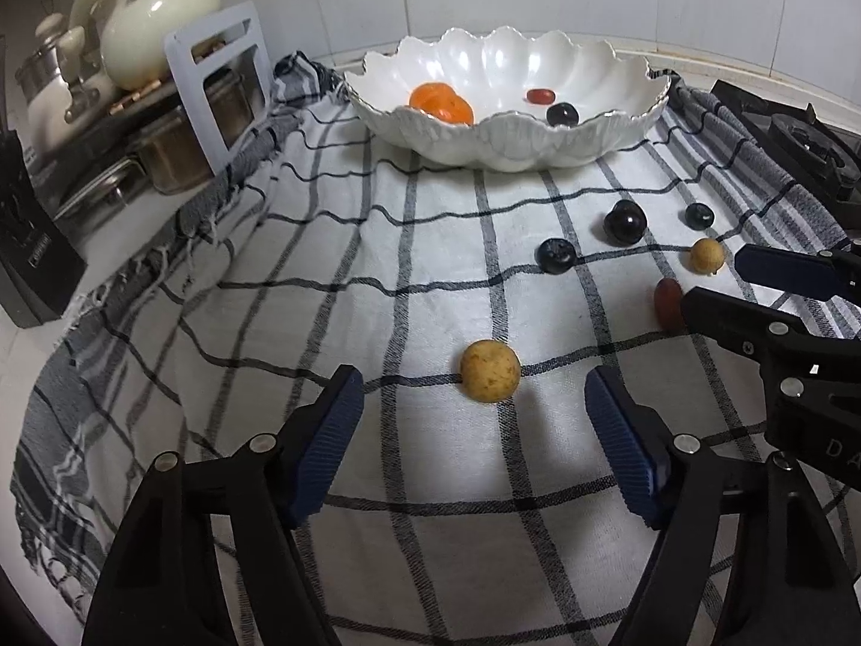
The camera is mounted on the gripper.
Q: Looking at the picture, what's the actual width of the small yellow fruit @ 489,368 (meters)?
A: 0.025 meters, roughly.
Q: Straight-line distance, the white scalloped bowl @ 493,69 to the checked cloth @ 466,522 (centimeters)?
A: Straight line: 42.5 centimeters.
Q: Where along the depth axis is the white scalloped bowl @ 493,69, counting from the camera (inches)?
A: That's 15.1 inches.
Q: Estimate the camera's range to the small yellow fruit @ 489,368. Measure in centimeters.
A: Estimated at 14.7 centimeters.
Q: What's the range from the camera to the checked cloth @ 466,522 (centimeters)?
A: 12.2 centimeters or so.
